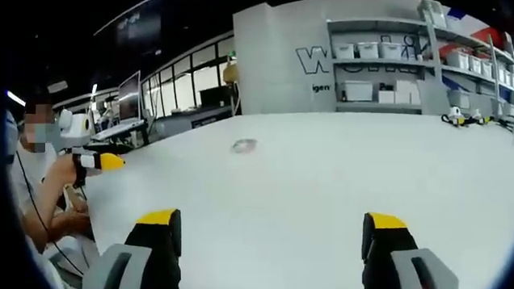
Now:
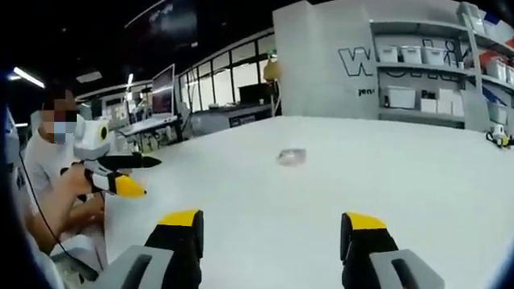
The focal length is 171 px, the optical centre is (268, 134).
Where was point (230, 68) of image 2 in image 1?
[191, 72]
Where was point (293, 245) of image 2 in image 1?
[245, 207]
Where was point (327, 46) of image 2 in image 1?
[285, 46]
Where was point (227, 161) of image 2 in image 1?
[191, 155]
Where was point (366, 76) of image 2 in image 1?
[323, 73]
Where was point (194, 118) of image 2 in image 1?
[158, 124]
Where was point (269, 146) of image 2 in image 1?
[227, 140]
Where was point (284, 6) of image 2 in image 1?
[245, 9]
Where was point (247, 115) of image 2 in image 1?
[208, 117]
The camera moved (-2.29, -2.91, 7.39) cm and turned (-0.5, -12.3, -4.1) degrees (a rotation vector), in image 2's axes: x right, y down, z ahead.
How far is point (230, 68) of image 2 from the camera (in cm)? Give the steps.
Match in image 1: (191, 72)
Lens distortion: too large to triangulate
Depth by eye: about 451.2 cm
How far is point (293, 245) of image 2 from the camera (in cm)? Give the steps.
Match in image 1: (245, 207)
Lens distortion: too large to triangulate
Depth by eye: about 18.5 cm
